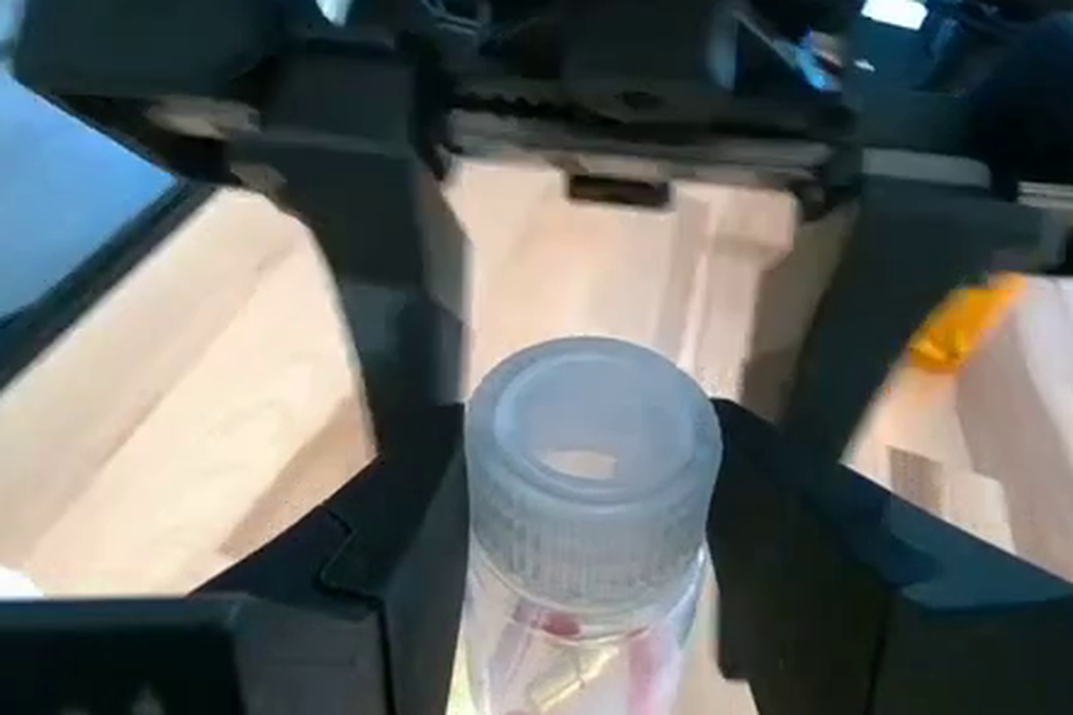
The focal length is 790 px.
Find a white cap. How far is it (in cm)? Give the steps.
Position in the image: (590, 424)
Opposite edges: (593, 339), (593, 609)
Apparent size = 609 - 339 = 270 px
Real size ~ 3.4 cm
Depth = focal length * real size / apparent size = 790 * 3.4 / 270 = 9.9 cm
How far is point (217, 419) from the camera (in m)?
0.280
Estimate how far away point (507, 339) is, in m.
0.329
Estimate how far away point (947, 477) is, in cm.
30.3
